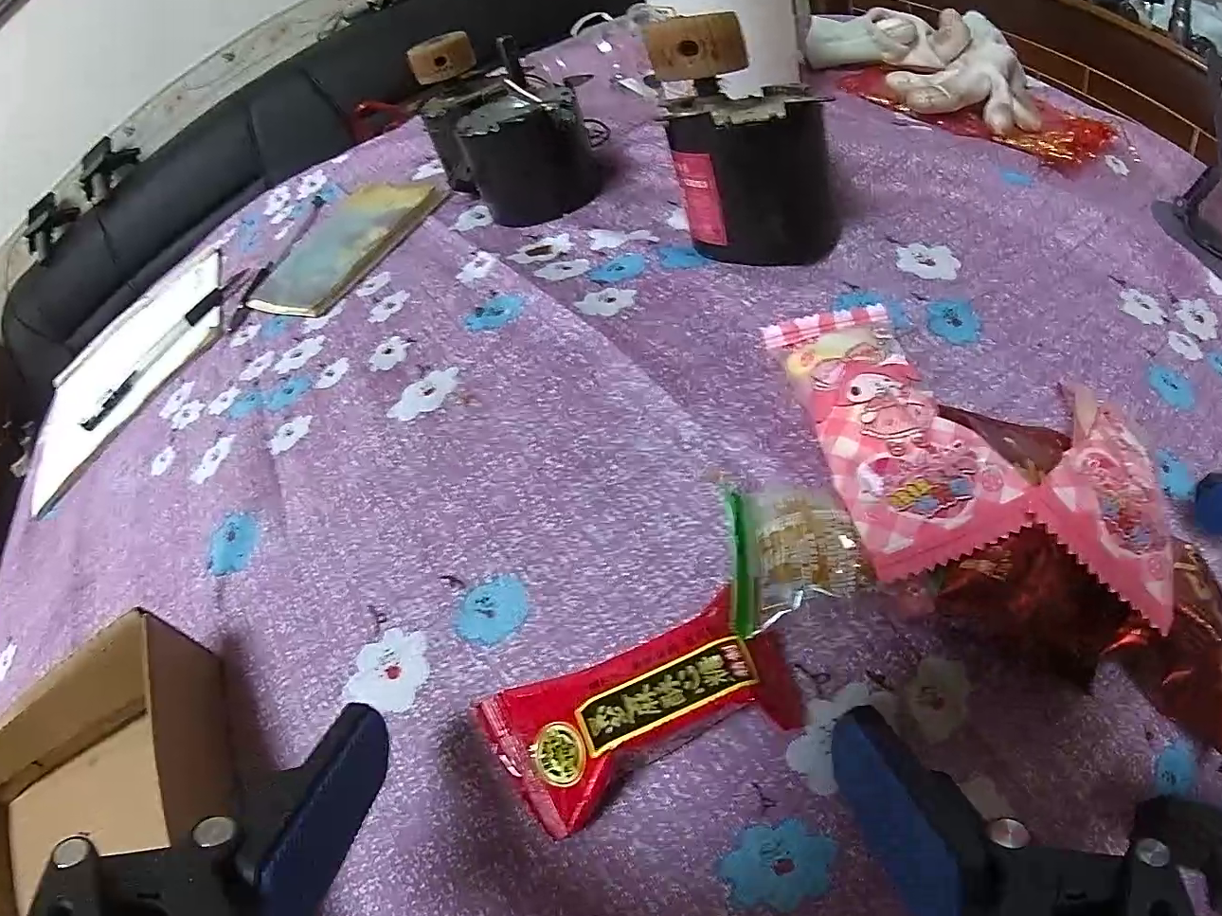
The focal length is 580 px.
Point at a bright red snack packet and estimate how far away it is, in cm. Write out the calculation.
Position in the image: (563, 735)
Endpoints: (510, 774), (778, 649)
Apparent size = √((778 - 510)² + (774 - 649)²) = 296 px
Actual size ≈ 6.3 cm
Distance from the camera = focal length × actual size / apparent size = 580 × 6.3 / 296 = 12.3 cm
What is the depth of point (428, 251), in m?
0.247
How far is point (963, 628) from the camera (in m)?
0.117
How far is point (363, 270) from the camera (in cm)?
25.3
